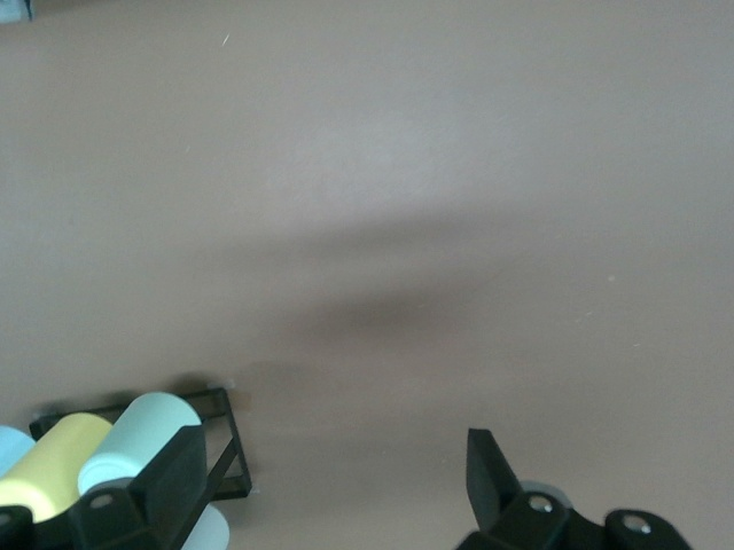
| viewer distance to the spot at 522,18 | 413 mm |
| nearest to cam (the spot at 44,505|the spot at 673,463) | The spot at 44,505 |
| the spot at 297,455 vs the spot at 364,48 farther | The spot at 297,455 |
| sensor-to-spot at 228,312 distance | 475 mm |
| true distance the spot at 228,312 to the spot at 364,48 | 299 mm |
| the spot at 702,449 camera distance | 490 mm |
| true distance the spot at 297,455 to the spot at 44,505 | 238 mm |
